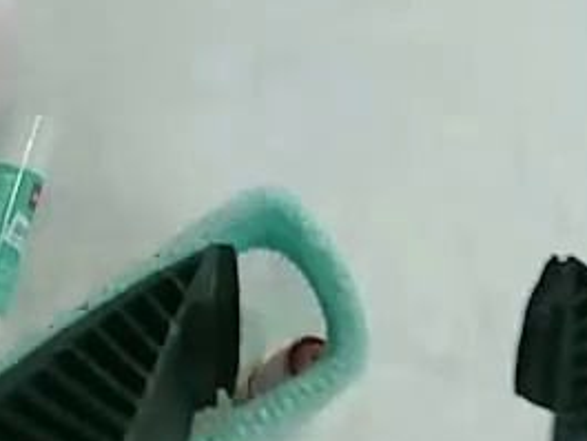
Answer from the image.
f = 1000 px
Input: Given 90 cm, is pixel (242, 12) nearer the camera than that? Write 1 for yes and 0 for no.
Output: 1
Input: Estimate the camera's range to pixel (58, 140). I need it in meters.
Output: ~0.343 m
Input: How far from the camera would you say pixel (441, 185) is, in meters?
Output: ~0.345 m
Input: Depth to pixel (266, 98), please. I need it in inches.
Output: ~13.7 in
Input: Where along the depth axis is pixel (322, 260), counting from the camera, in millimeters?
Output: ~334 mm
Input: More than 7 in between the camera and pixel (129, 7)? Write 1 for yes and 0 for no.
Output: 1
